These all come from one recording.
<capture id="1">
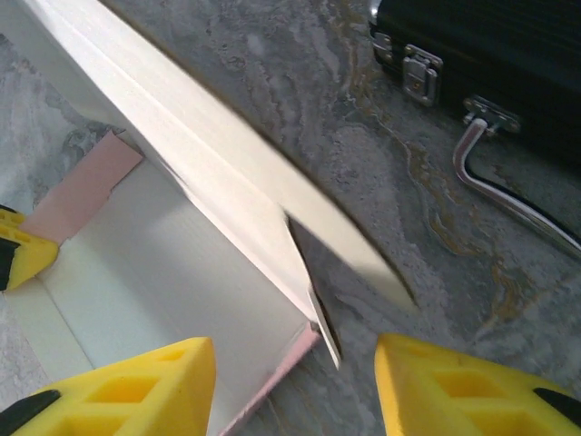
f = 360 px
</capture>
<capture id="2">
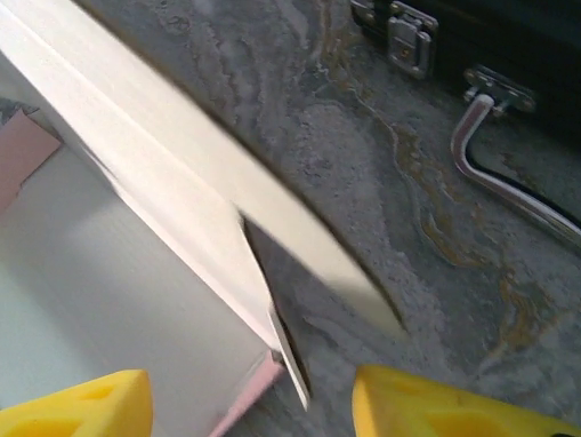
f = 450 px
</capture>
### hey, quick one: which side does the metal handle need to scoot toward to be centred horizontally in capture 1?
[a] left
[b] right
a

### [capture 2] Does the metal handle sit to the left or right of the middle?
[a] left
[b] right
b

